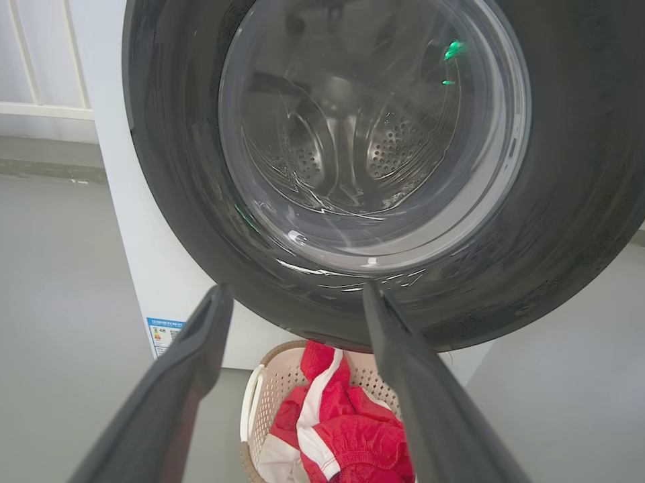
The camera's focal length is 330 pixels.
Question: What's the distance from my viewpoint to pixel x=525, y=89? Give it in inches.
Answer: Roughly 13.6 in.

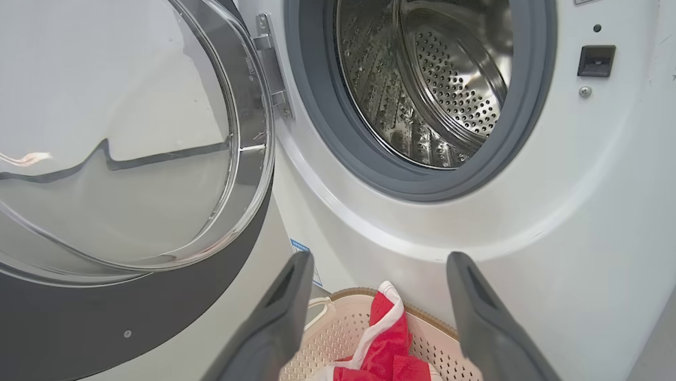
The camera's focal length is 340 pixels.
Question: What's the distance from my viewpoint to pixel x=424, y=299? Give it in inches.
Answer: Roughly 19.4 in.

